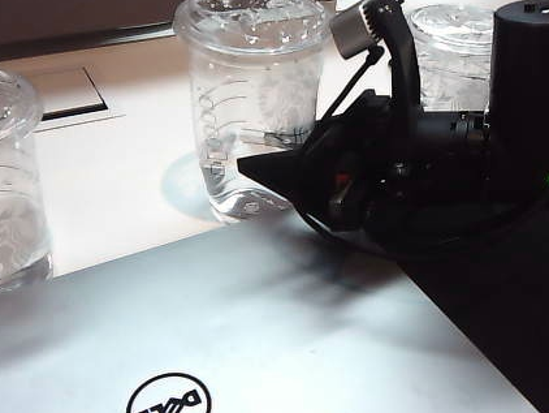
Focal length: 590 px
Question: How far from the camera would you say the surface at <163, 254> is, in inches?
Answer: 14.7 inches

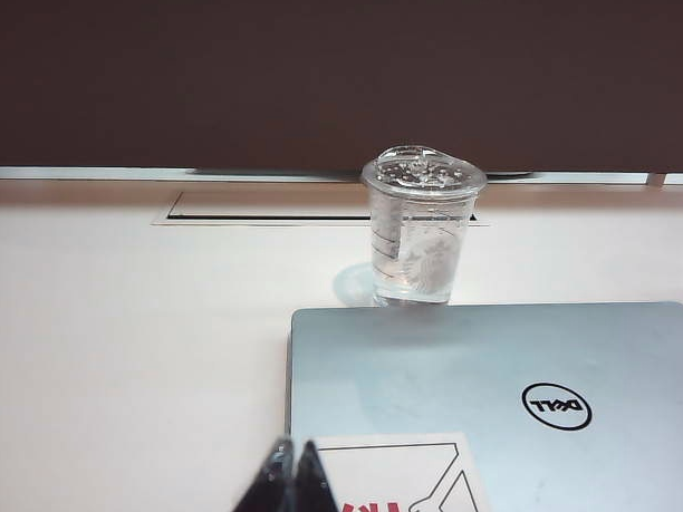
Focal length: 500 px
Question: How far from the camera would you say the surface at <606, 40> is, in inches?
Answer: 25.1 inches

